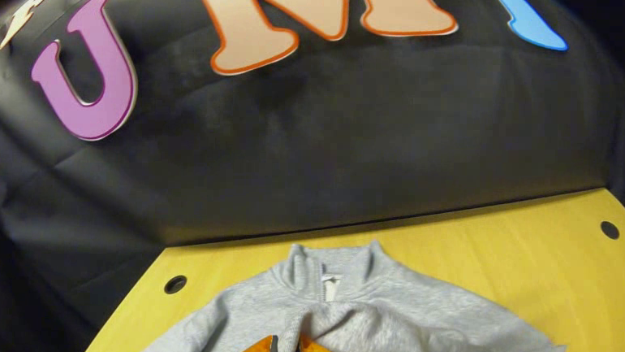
Give the depth of the stand-up collar at (334,261) relative to the camera. Answer: 384 millimetres
Give the depth of the point at (213,299) relative to the camera. Answer: 319 millimetres
Give the depth of the point at (222,122) relative to the camera. Answer: 392 millimetres
Give the depth of the garment at (268,318) relative to the camera. Answer: 287 millimetres
Give the depth of the point at (364,288) relative to the camera. Answer: 301 millimetres
